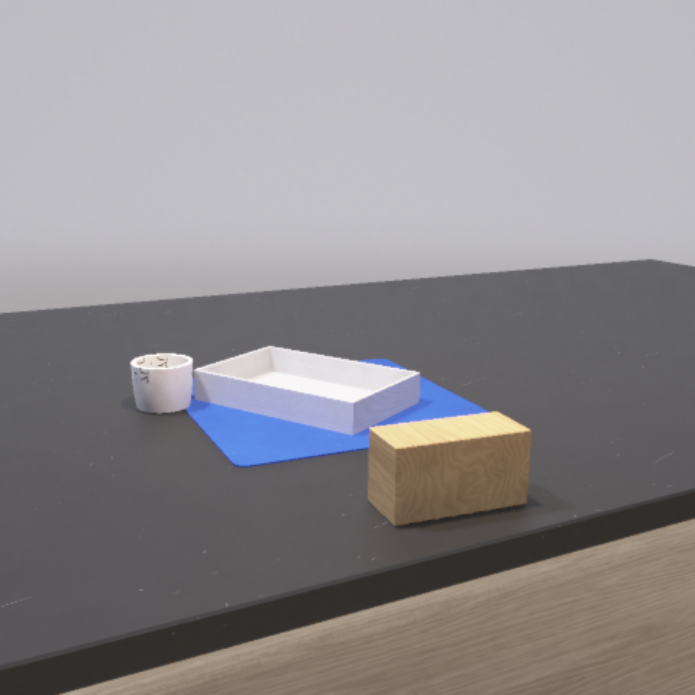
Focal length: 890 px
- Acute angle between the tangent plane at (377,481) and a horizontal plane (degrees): 90 deg
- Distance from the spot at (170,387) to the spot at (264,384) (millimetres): 97 millimetres
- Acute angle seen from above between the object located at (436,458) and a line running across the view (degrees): 22 deg
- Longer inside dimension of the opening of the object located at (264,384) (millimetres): 197 millimetres
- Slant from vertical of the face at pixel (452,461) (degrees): 0 deg
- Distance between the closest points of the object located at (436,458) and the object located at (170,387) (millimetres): 289 millimetres
